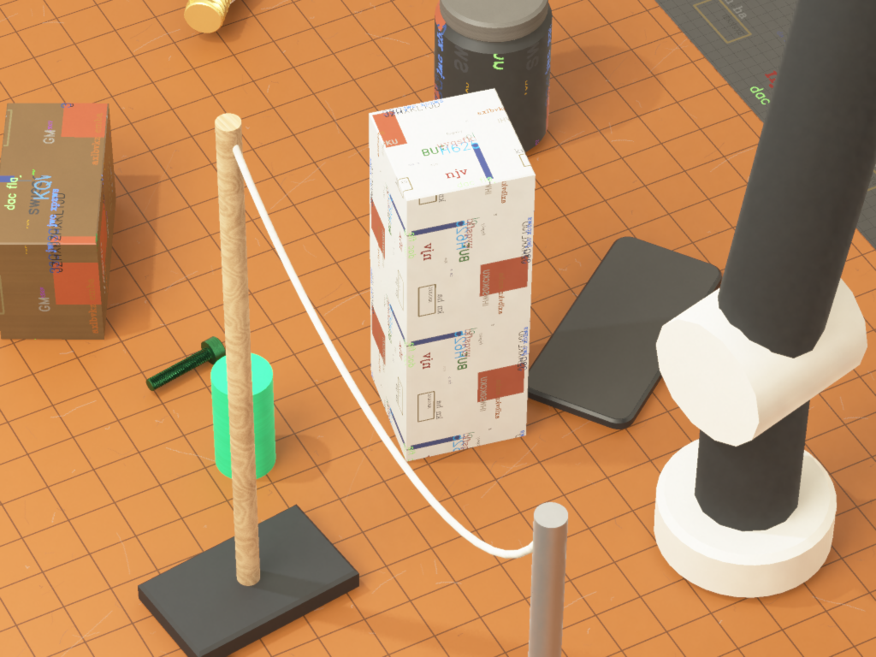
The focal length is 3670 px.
[INFO] viewer distance to the phone @ 618,332: 2.15 m
[INFO] estimated depth of pixel 630,532: 2.05 m
[INFO] the bolt @ 188,364 distance from viewpoint: 2.13 m
[INFO] the box @ 450,272 observed depth: 1.99 m
